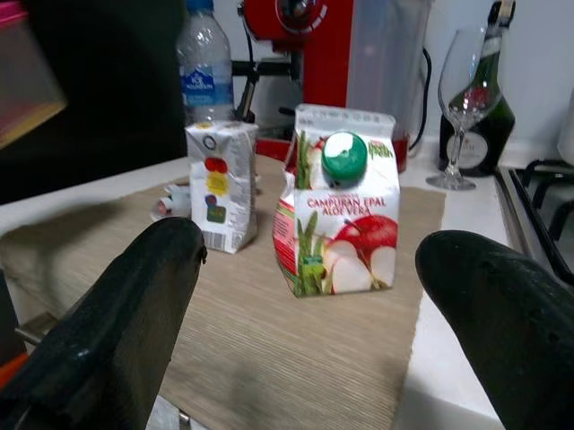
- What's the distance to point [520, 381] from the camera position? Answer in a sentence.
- The camera is separated from point [520, 381] by 0.065 metres.
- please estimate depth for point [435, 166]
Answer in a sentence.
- Measured from the camera, point [435, 166] is 0.565 metres away.
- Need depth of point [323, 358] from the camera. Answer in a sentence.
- Measured from the camera, point [323, 358] is 0.180 metres away.
